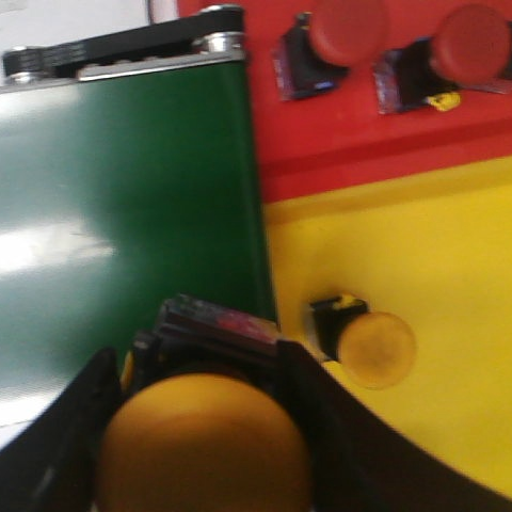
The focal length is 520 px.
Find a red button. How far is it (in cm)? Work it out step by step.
Location: (348, 29)
Endpoints: (309, 33), (386, 33)
Apparent size = 386 - 309 = 77 px
Actual size ≈ 3.6 cm
Distance = focal length × actual size / apparent size = 520 × 3.6 / 77 = 24.3 cm
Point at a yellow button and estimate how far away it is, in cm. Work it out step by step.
Location: (376, 347)
Endpoints: (350, 323), (405, 377)
Apparent size = √((405 - 350)² + (377 - 323)²) = 77 px
Actual size ≈ 3.7 cm
Distance = focal length × actual size / apparent size = 520 × 3.7 / 77 = 25.0 cm
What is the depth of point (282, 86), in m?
0.309
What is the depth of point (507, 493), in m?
0.346
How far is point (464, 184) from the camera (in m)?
0.325
